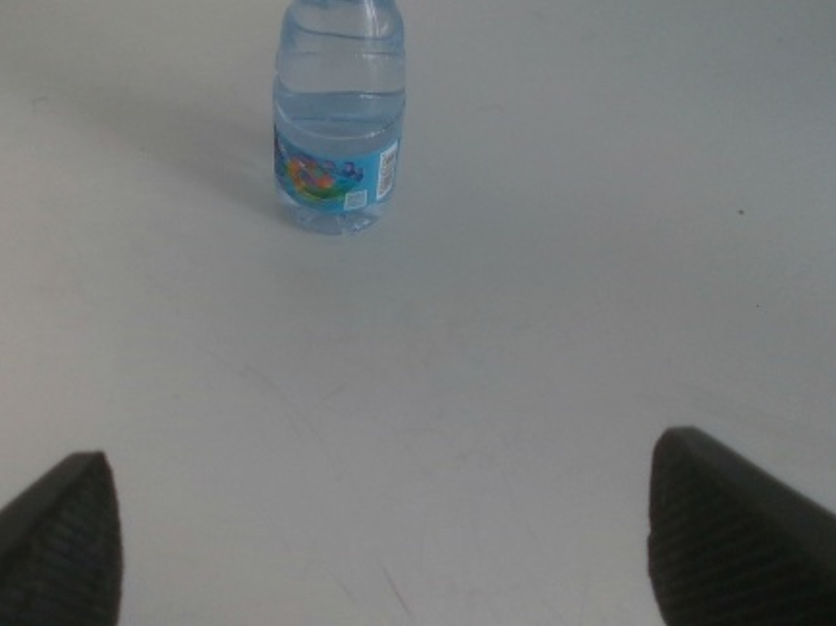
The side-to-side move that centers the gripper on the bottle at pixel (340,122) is 1.5cm to the left.
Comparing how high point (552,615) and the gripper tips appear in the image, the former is lower.
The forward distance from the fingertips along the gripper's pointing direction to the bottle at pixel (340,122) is 31.1cm.
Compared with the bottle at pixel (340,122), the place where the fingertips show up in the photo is lower.
